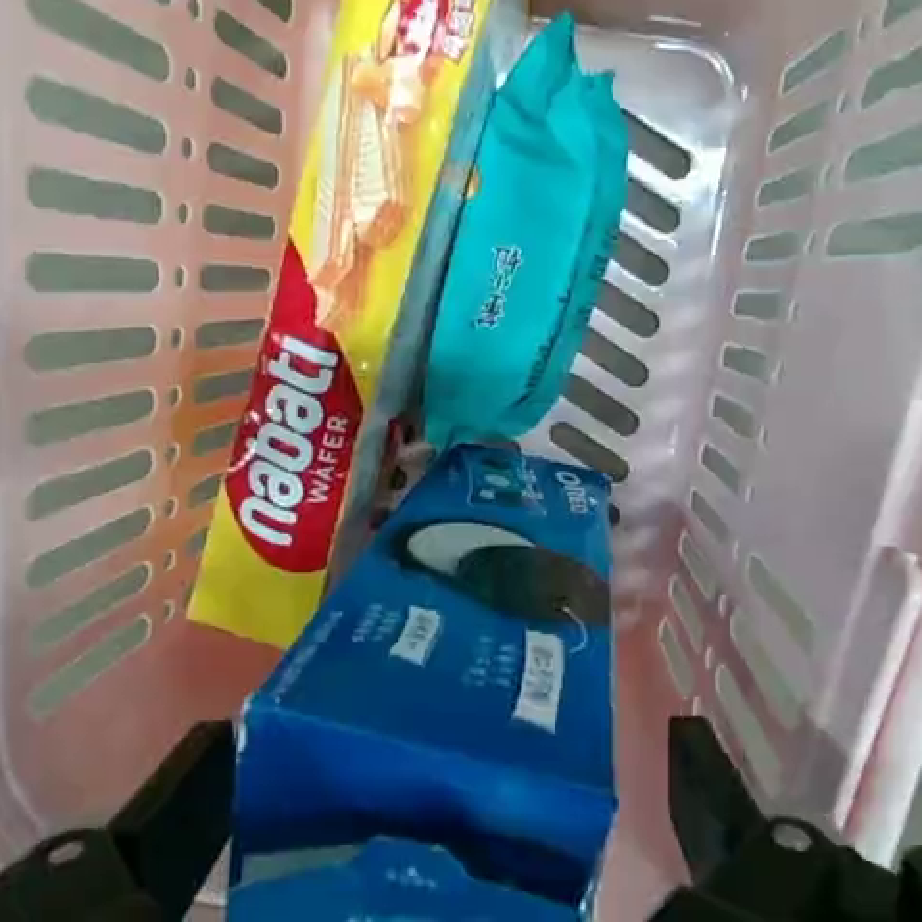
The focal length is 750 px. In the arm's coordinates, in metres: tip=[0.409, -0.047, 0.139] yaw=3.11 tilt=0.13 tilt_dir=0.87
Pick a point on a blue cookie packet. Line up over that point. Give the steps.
Blue cookie packet: at (442, 730)
Where the gripper would land: (459, 724)
Offset right in the picture ≈ 0.002 m
Offset up in the picture ≈ 0.022 m
Picture right, in the arm's axes = (cos(yaw), sin(yaw)) = (cos(3.11), sin(3.11)) = (-1.000, 0.032)
Picture up, in the arm's axes = (-sin(yaw), cos(yaw)) = (-0.032, -1.000)
Move = offset right × picture right + offset up × picture up = 0.002 × (-1.000, 0.032) + 0.022 × (-0.032, -1.000) = (-0.003, -0.022) m
Goal = tip + move = (0.409, -0.047) + (-0.003, -0.022) = (0.406, -0.069) m
Distance to move = √((-0.003)² + (-0.022)²) = 0.022 m
Lined up before moving (within 0.02 m)? 0.022 ≥ 0.02, so no
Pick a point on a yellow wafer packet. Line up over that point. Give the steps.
Yellow wafer packet: at (335, 365)
Where the gripper would land: (459, 724)
Offset right in the picture ≈ -0.034 m
Offset up in the picture ≈ 0.072 m
Picture right, in the arm's axes = (cos(yaw), sin(yaw)) = (cos(3.11), sin(3.11)) = (-1.000, 0.032)
Picture up, in the arm's axes = (-sin(yaw), cos(yaw)) = (-0.032, -1.000)
Move = offset right × picture right + offset up × picture up = -0.034 × (-1.000, 0.032) + 0.072 × (-0.032, -1.000) = (0.032, -0.073) m
Goal = tip + move = (0.409, -0.047) + (0.032, -0.073) = (0.441, -0.120) m
Distance to move = √(0.032² + (-0.073)²) = 0.080 m
Lined up before moving (within 0.02 m)? 0.080 ≥ 0.02, so no
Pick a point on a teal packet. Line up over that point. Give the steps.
Teal packet: at (527, 267)
Where the gripper would land: (459, 724)
Offset right in the picture ≈ 0.010 m
Offset up in the picture ≈ 0.096 m
Picture right, in the arm's axes = (cos(yaw), sin(yaw)) = (cos(3.11), sin(3.11)) = (-1.000, 0.032)
Picture up, in the arm's axes = (-sin(yaw), cos(yaw)) = (-0.032, -1.000)
Move = offset right × picture right + offset up × picture up = 0.010 × (-1.000, 0.032) + 0.096 × (-0.032, -1.000) = (-0.013, -0.096) m
Goal = tip + move = (0.409, -0.047) + (-0.013, -0.096) = (0.396, -0.143) m
Distance to move = √((-0.013)² + (-0.096)²) = 0.097 m
Lined up before moving (within 0.02 m)? 0.097 ≥ 0.02, so no
